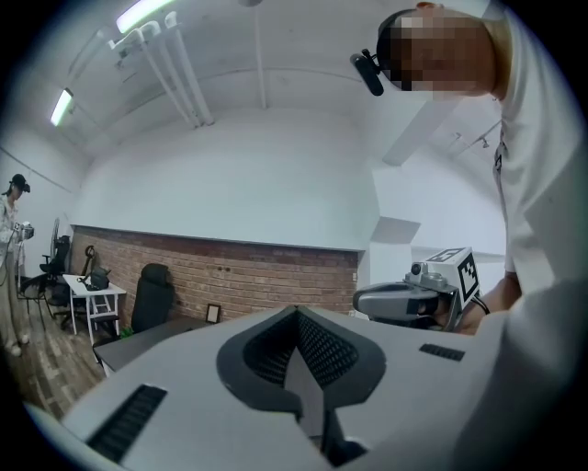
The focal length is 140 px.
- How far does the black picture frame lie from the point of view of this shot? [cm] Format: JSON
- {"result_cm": 96.7}
